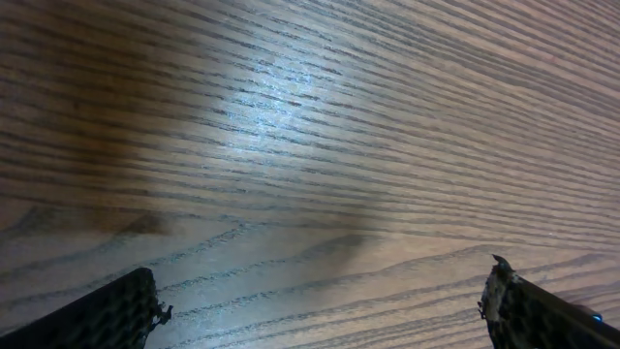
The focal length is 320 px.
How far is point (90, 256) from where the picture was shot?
107 mm

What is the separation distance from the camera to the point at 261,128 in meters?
0.116

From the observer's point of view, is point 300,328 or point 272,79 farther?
point 300,328

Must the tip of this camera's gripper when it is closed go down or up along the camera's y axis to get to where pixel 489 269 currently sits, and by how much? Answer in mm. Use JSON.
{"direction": "down", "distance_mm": 19}

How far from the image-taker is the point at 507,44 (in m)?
0.143

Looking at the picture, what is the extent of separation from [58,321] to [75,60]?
0.073 metres

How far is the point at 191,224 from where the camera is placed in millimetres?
116

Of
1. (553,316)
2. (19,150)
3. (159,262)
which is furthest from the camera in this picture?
(159,262)

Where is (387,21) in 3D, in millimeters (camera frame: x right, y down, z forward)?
(30, -60, 122)

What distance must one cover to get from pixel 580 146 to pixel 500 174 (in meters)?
0.060

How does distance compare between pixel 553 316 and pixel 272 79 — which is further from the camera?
pixel 272 79

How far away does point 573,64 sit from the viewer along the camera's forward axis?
0.159m

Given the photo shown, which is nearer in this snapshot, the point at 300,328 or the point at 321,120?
the point at 321,120

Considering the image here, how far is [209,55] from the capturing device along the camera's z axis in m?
0.104

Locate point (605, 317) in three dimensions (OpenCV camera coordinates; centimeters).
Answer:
(21.8, 10.5, 23.1)

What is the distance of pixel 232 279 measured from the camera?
0.126 metres

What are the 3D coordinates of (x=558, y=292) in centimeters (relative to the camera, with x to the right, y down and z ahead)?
(16.2, 7.6, 20.4)

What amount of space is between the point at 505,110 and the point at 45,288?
20.2 centimetres

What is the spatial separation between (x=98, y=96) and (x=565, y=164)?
0.225m

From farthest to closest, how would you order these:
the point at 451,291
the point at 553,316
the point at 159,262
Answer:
the point at 451,291 > the point at 159,262 > the point at 553,316

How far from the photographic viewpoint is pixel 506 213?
17.0 cm

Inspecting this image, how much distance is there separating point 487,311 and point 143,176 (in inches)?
4.45

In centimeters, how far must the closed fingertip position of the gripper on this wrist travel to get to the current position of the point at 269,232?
3.7

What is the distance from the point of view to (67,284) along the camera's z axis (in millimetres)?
107

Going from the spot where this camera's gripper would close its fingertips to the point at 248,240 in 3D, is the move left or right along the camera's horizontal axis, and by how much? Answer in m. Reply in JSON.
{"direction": "left", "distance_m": 0.024}

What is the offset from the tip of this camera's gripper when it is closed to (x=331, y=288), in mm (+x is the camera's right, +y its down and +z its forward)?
(10, 18, 48)

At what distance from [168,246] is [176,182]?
24mm
